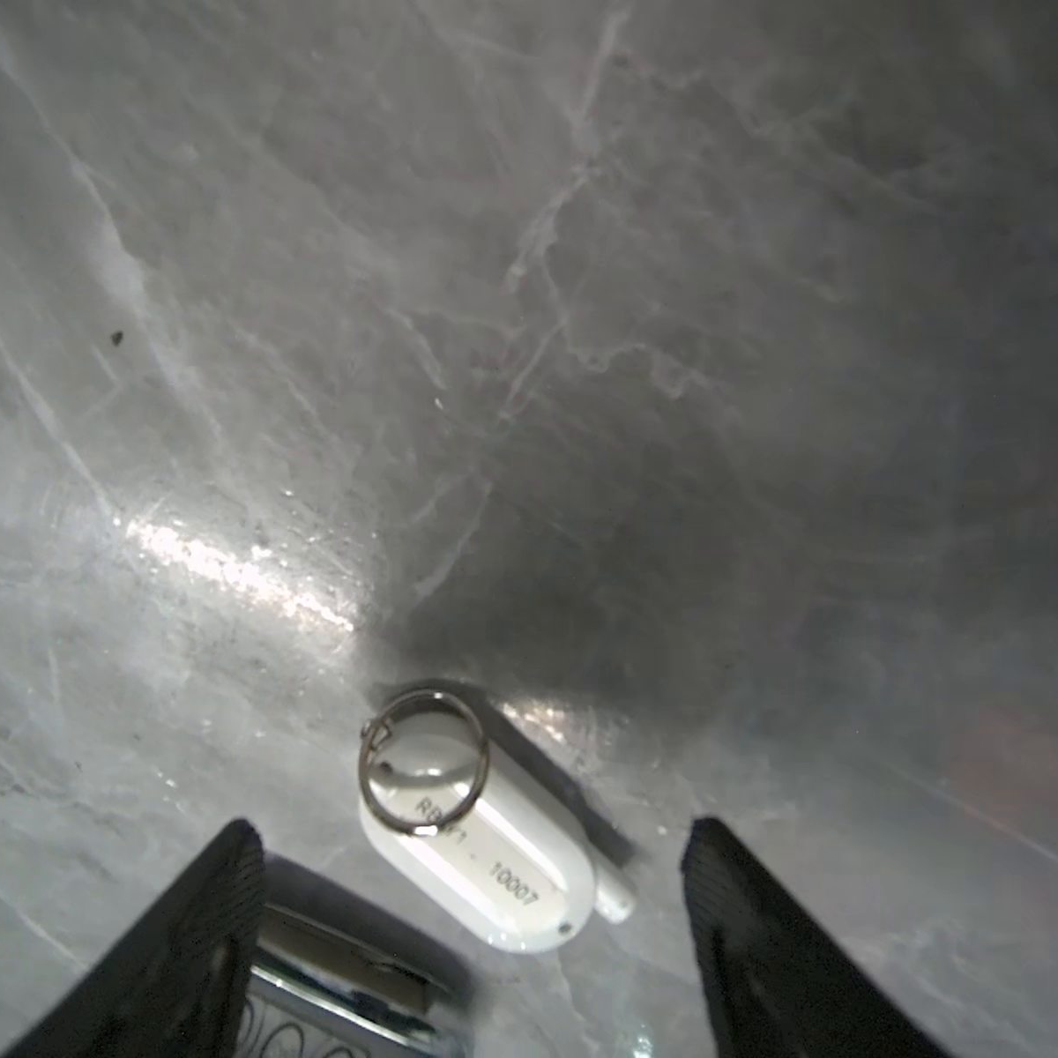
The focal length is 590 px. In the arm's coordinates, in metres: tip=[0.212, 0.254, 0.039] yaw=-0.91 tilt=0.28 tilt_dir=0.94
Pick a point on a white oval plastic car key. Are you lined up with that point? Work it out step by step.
White oval plastic car key: pixel (497, 871)
Spot straight below the gripper: (465, 767)
Offset right in the picture ≈ 0.007 m
Offset up in the picture ≈ -0.019 m
Picture right, in the arm's axes = (cos(yaw), sin(yaw)) = (cos(-0.91), sin(-0.91)) = (0.614, -0.790)
Picture up, in the arm's axes = (-sin(yaw), cos(yaw)) = (0.790, 0.614)
Move = offset right × picture right + offset up × picture up = 0.007 × (0.614, -0.790) + (-0.019) × (0.790, 0.614) = (-0.011, -0.017) m
New position = tip + move = (0.212, 0.254) + (-0.011, -0.017) = (0.201, 0.237) m
Length of the move = √((-0.011)² + (-0.017)²) = 0.02025 m
Lined up (within 0.02 m)? 0.02025 ≥ 0.02, so no
